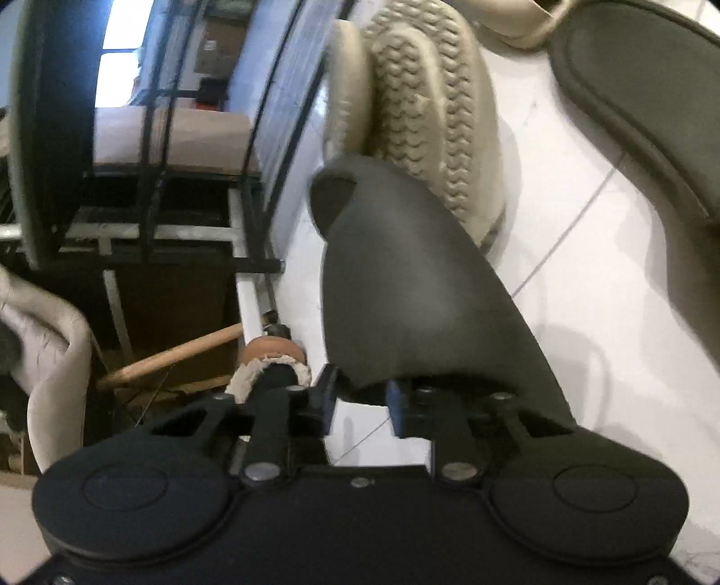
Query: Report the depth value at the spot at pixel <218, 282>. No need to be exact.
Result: 31 inches
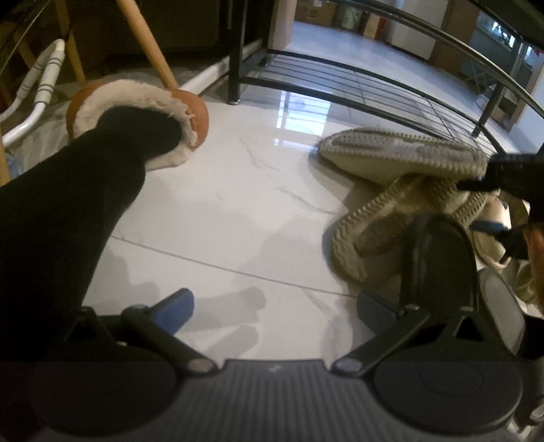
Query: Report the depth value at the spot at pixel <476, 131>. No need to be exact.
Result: 24 inches
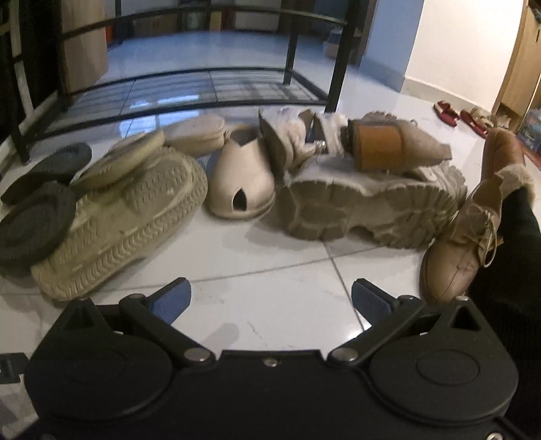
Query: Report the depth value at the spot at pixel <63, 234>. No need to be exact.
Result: 7 inches
